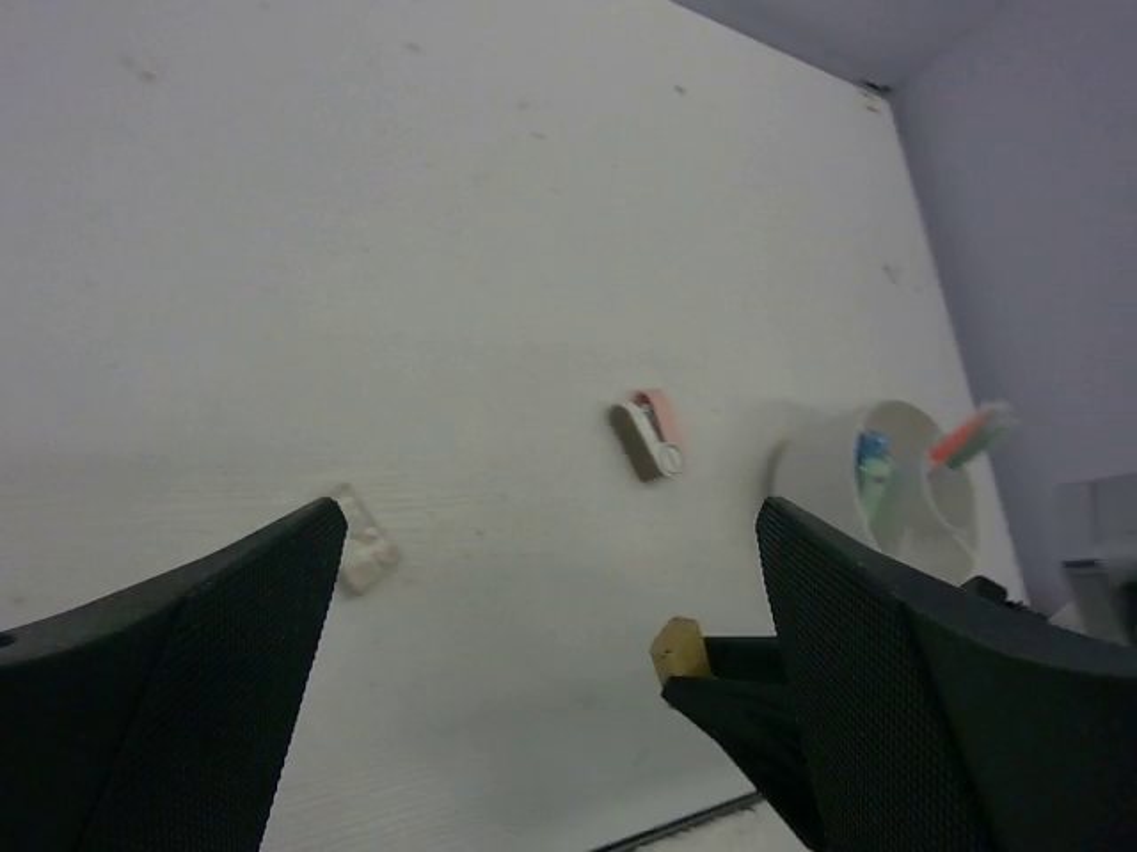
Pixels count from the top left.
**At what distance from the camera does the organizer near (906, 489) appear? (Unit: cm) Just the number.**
47.8

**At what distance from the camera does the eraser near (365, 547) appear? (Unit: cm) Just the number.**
37.8

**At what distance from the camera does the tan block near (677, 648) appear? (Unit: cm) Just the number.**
27.5

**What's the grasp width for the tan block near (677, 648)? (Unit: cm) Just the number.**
2.3

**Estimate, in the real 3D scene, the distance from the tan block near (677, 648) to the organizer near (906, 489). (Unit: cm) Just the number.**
28.1

